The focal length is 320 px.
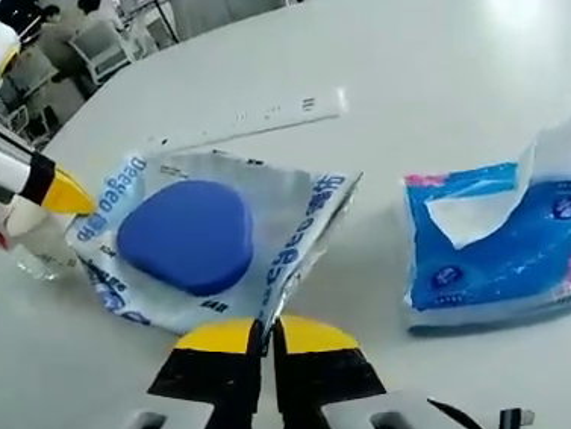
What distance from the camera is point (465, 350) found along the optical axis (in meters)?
0.150

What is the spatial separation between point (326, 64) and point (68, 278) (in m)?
0.438

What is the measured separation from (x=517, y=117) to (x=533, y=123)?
0.019 metres

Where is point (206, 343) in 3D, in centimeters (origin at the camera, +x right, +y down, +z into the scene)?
(-2.3, 4.0, 9.1)

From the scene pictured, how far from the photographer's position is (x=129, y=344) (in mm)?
218

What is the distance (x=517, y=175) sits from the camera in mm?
143

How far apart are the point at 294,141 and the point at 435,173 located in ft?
0.485

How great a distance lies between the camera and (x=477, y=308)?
0.144 m

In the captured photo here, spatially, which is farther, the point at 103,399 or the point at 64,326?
the point at 64,326

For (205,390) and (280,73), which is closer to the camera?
(205,390)

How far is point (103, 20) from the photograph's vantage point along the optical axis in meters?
2.245

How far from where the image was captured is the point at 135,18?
114.63 inches

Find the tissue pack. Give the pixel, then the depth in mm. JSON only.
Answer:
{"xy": [506, 246], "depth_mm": 148}

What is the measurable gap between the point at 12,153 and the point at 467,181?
0.279 meters

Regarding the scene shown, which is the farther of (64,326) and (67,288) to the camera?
(67,288)

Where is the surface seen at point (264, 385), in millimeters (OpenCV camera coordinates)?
(-11, 105, 175)

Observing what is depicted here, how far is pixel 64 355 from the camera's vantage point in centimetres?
22.3

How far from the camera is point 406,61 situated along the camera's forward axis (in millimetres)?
365
